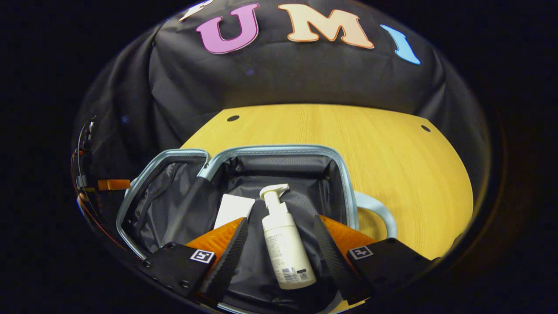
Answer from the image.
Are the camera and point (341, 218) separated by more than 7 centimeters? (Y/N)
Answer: Y
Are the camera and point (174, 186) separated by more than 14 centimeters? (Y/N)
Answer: Y
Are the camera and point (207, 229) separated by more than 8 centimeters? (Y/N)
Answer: Y
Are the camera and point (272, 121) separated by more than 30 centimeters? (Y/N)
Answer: Y
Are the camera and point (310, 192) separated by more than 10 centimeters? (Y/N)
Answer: Y
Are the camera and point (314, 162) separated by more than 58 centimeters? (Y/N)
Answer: N
